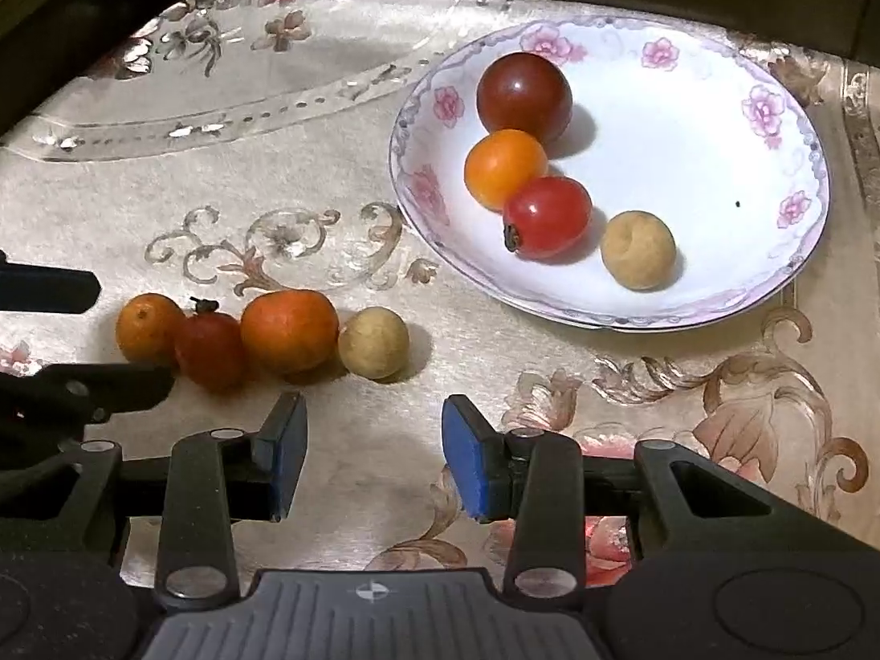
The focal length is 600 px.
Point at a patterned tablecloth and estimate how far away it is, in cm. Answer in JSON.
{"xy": [775, 421], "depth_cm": 16.0}
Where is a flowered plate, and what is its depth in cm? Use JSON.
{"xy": [799, 148], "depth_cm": 18.9}
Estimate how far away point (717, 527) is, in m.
0.06
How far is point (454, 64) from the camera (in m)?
0.26
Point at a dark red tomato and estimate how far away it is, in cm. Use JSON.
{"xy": [523, 97], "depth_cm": 22.5}
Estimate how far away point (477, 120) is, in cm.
26.0
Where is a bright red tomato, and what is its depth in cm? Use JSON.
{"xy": [547, 217], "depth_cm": 19.7}
